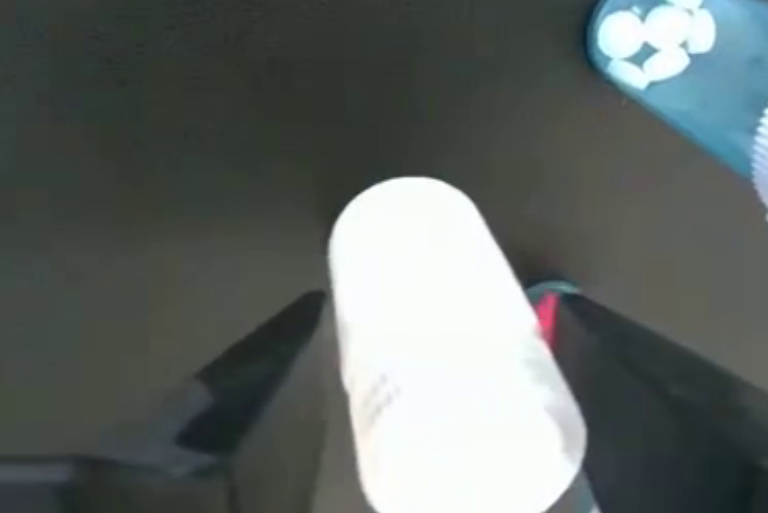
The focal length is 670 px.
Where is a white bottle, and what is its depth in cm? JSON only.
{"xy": [468, 425], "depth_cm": 8.2}
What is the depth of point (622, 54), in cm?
11.9
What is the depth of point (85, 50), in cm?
12.0
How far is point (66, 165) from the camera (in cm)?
12.9
